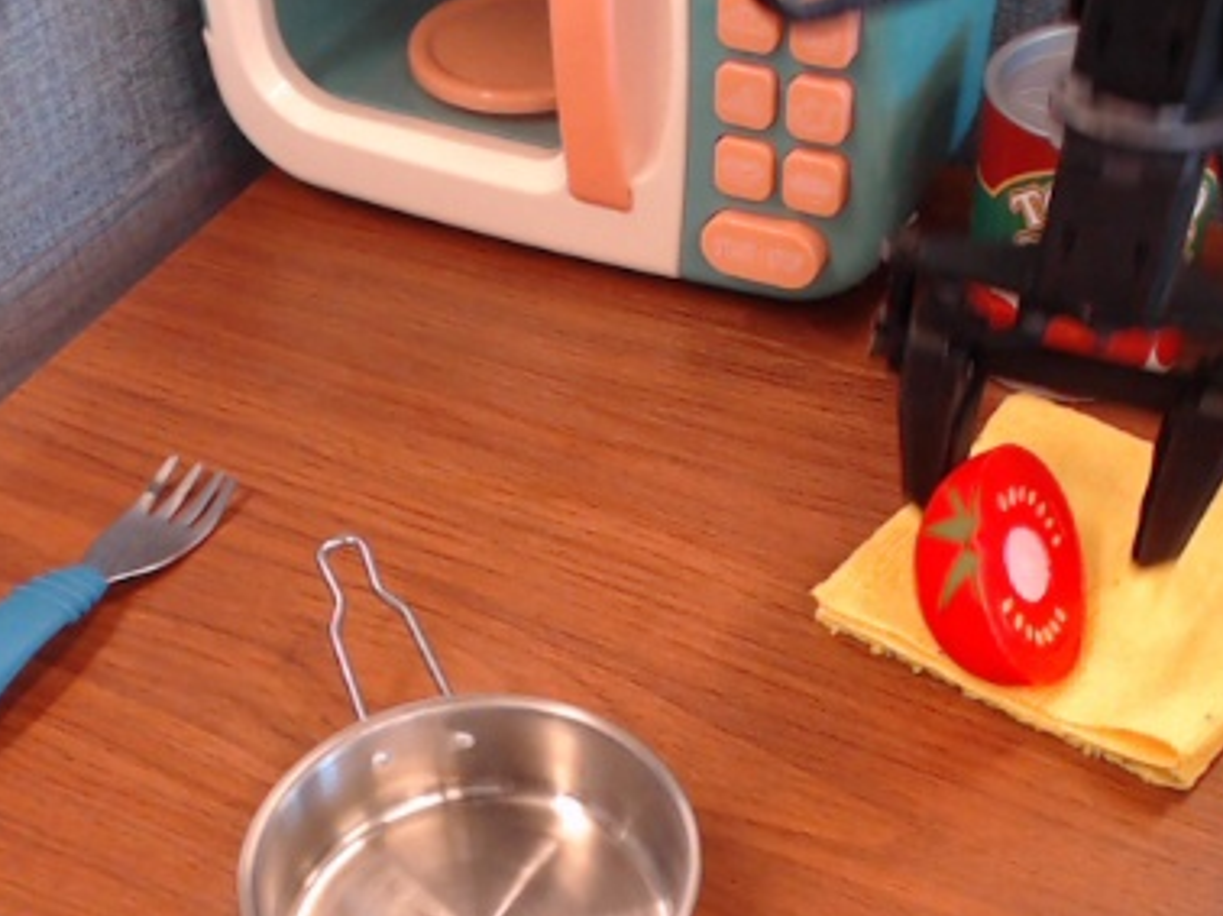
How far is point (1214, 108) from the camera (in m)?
0.425
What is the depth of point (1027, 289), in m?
0.453
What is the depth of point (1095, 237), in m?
0.440
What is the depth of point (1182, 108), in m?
0.414
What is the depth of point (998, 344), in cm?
47.0
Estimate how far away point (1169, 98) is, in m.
0.414
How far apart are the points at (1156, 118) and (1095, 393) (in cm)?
7.1
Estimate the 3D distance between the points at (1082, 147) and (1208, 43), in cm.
3.4
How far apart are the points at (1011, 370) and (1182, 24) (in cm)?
9.3
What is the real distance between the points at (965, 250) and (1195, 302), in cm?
5.5
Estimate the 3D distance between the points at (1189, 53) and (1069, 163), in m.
0.035
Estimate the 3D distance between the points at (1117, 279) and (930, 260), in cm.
4.5
